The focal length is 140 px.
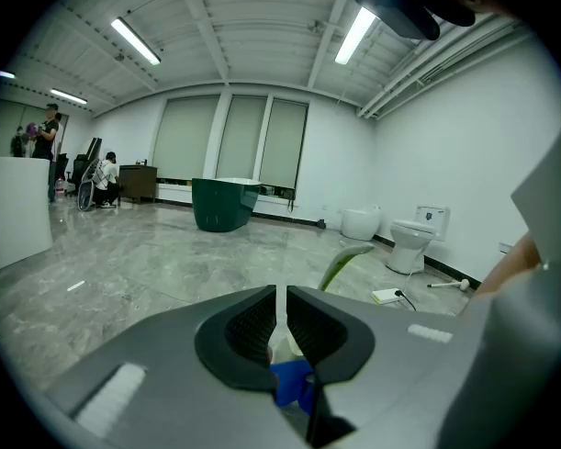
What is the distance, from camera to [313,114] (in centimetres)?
230.6

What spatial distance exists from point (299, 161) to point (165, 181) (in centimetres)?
296.5

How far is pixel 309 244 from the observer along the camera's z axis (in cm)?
144.7

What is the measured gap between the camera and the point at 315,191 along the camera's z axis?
2594 mm

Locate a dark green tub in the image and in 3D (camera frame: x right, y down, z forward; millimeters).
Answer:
(224,202), at (-523, -205, 1235)

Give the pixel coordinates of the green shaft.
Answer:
(345, 261)

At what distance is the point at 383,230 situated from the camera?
6.892 feet

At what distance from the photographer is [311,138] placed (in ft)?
7.873

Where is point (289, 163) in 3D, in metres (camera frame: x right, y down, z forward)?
(0.179, -1.206, 2.603)

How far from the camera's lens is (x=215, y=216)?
1.252 meters

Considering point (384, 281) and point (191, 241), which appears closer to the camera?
point (384, 281)

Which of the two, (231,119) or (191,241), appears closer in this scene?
(191,241)

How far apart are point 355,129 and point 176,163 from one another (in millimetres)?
3921

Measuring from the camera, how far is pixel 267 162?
2575mm

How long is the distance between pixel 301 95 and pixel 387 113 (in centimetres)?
177.6

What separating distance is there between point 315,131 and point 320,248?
232.8 cm

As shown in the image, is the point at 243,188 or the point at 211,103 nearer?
the point at 243,188

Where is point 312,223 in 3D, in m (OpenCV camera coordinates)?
(0.636, -0.018, 2.688)

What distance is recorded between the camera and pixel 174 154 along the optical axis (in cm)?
241.4
